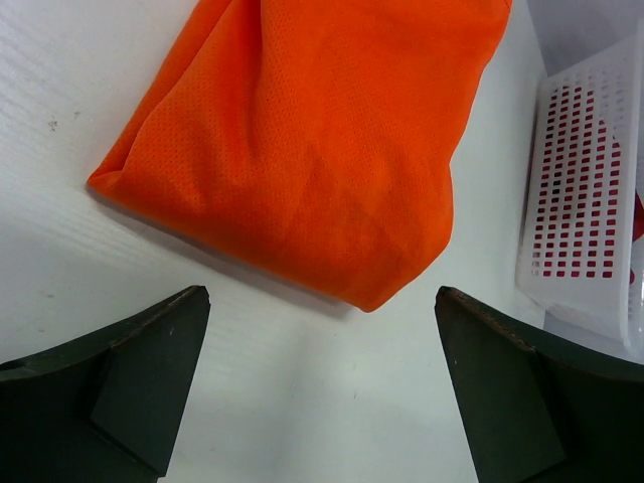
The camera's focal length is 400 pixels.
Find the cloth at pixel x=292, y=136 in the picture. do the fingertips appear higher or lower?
lower
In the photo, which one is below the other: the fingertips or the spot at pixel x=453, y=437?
the spot at pixel x=453, y=437
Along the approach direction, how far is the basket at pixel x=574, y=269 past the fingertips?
15.5 cm
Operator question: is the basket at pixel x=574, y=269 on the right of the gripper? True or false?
true
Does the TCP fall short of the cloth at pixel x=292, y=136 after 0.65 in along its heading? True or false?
true
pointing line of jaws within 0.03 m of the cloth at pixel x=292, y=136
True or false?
false
